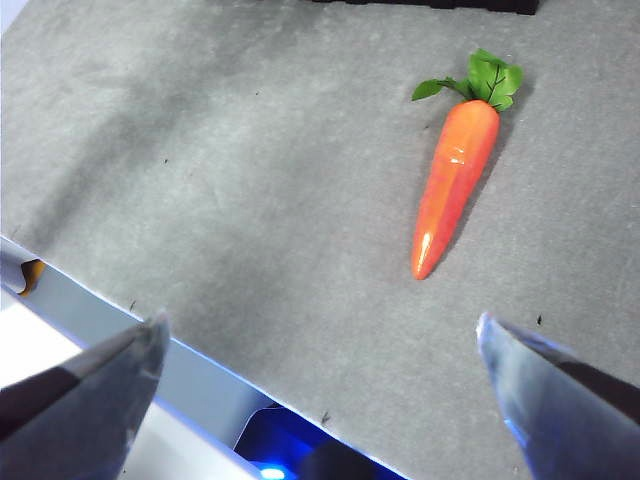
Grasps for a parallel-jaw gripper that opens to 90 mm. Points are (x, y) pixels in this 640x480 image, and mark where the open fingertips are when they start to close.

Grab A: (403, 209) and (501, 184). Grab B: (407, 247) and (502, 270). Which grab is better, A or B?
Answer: A

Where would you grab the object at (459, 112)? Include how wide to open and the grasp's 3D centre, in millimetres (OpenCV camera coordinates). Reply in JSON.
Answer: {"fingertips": [[416, 188], [482, 206]], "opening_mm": 53, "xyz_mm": [92, -32, 347]}

